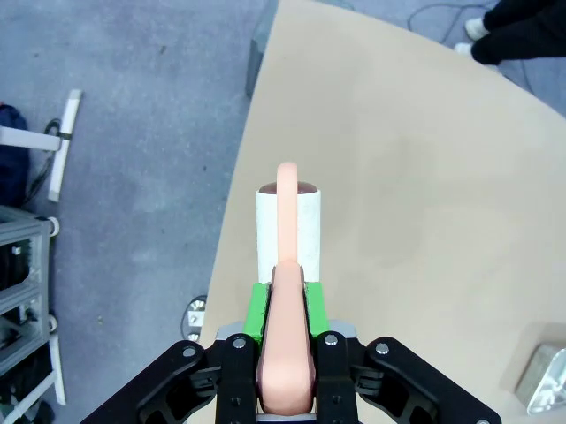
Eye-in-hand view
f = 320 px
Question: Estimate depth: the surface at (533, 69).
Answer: 119.7 centimetres

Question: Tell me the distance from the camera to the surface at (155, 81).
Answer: 117.4 centimetres

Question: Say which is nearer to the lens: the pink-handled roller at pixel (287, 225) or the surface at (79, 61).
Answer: The pink-handled roller at pixel (287, 225)

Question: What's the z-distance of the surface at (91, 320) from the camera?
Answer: 125.7 centimetres

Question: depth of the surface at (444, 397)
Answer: 7.7 centimetres

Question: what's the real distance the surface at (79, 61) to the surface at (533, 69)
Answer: 226.5 centimetres

